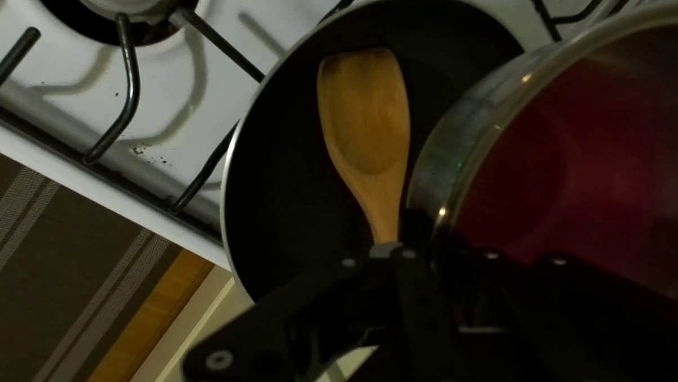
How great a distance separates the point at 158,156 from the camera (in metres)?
0.309

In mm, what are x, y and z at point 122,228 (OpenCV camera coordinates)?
(-649, 112, 1247)

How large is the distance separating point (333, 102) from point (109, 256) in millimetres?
1229

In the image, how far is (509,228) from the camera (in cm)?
24.4

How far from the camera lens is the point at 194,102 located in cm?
30.6

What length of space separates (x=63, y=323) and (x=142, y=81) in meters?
1.297

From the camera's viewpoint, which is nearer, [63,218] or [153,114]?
[153,114]

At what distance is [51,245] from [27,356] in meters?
0.378

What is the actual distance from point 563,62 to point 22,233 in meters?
1.382

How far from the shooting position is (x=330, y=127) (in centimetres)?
27.8

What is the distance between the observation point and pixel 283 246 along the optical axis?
0.320 m

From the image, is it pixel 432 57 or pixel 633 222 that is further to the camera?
pixel 432 57

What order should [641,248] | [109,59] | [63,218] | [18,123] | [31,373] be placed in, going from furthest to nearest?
1. [31,373]
2. [63,218]
3. [109,59]
4. [18,123]
5. [641,248]

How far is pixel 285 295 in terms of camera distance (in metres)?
0.106

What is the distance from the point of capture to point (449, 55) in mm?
304

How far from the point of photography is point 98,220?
1209mm

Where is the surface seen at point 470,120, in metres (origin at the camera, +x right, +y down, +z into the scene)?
(0.047, -0.025, 0.147)

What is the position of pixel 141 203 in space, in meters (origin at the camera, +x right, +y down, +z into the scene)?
(-0.139, 0.009, 0.293)

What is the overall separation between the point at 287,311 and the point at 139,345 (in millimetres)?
1536

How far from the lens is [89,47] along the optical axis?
26.8cm

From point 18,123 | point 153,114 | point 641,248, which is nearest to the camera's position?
point 641,248

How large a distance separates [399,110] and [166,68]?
168 mm

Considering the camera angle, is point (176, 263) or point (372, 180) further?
point (176, 263)
